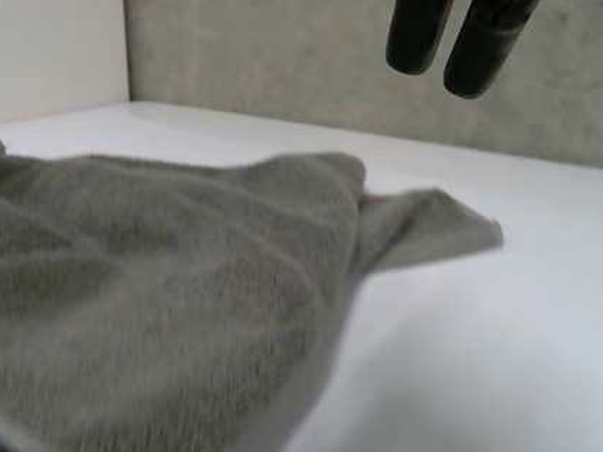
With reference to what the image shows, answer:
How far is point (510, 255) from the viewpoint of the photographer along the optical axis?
391 millimetres

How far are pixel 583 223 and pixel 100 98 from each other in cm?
75.4

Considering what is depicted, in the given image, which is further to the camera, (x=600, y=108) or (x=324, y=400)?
(x=600, y=108)

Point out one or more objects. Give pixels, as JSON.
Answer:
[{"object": "towel", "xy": [105, 315]}]

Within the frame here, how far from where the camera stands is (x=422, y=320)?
0.994ft

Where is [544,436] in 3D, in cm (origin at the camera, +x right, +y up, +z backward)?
(9.3, -8.2, -22.9)

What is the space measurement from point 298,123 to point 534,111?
315mm

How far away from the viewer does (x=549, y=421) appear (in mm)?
237

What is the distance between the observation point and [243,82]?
86.3 cm

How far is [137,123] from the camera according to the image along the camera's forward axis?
0.781 m

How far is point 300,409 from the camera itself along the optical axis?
23.2 centimetres

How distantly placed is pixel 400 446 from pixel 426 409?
0.027 metres

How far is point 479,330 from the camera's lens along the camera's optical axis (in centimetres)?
29.8

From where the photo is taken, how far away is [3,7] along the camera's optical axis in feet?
2.457

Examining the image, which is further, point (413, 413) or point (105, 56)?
point (105, 56)

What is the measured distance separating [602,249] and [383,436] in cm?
26.6

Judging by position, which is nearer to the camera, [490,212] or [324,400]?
[324,400]

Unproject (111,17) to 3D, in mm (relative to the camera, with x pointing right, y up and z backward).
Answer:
(-315, 346, -912)
